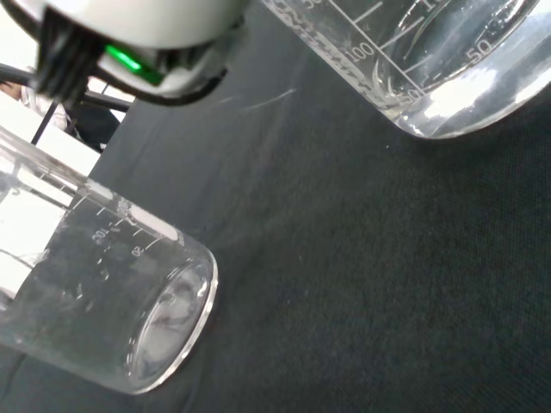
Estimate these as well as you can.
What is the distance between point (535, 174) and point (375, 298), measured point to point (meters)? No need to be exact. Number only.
0.05
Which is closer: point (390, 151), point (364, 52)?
point (364, 52)
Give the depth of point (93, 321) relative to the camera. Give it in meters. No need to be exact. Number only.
0.18
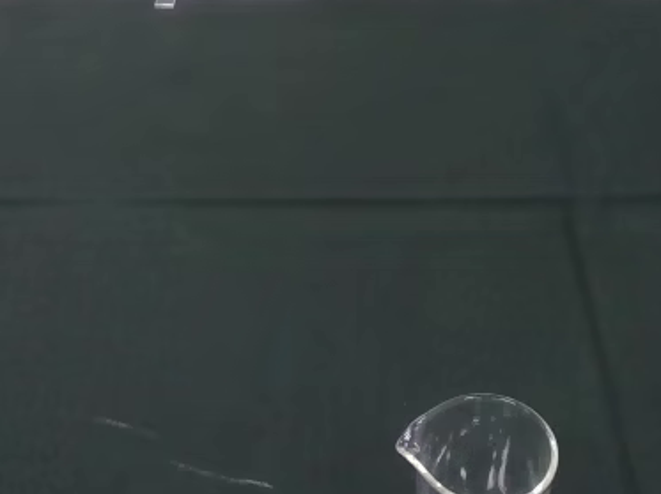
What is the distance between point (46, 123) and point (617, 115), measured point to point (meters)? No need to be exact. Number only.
0.46
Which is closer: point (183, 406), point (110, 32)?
point (183, 406)
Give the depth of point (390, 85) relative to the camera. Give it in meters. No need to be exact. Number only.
0.92
